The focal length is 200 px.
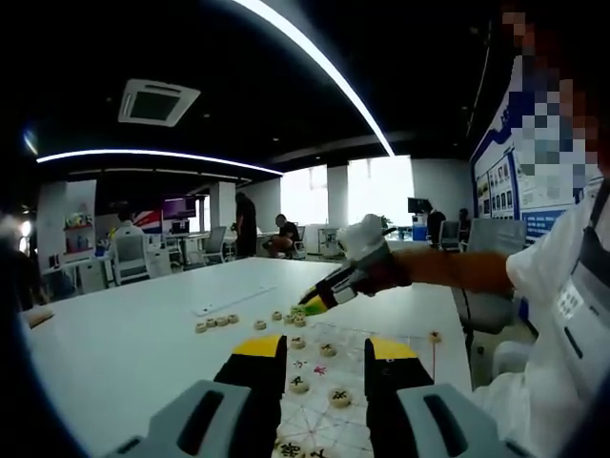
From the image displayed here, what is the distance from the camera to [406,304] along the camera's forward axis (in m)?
0.488

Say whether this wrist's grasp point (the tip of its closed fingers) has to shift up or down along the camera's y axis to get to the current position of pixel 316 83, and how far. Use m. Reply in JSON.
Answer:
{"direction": "up", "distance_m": 2.230}

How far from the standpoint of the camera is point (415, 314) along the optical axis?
425 millimetres

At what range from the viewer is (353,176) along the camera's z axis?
4.820 m

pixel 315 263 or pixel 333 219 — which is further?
pixel 333 219

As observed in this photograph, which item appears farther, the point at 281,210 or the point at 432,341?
the point at 281,210

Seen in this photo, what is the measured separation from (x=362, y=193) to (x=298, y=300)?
14.962 ft

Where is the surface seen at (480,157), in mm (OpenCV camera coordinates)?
(3069, -1708, 2652)

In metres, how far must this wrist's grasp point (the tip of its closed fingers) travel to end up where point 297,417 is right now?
0.157

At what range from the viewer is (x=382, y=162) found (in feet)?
14.620

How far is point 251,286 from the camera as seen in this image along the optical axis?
688mm

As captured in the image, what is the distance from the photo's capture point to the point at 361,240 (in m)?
0.312

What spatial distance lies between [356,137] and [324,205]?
2031mm

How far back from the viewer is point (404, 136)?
3301 mm

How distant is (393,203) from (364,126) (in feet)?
6.248

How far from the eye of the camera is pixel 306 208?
18.191 feet

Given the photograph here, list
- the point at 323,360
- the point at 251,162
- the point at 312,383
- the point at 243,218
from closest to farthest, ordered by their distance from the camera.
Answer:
the point at 312,383
the point at 323,360
the point at 243,218
the point at 251,162

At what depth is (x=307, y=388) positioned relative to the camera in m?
0.221

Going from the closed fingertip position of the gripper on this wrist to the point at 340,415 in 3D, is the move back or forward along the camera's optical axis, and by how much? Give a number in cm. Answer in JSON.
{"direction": "forward", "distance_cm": 5.0}

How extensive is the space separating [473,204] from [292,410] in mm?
4882

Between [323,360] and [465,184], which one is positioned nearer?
[323,360]

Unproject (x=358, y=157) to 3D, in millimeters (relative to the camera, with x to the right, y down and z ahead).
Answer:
(972, -2260, 4693)

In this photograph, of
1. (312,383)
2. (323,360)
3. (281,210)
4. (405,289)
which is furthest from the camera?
(281,210)

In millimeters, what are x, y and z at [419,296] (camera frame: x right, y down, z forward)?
(296, 146, 536)

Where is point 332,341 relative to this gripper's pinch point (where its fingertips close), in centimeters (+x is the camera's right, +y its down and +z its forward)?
(2.4, 12.5, 22.3)

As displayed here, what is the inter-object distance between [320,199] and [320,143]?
62.30 inches

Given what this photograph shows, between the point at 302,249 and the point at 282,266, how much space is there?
3.149 metres
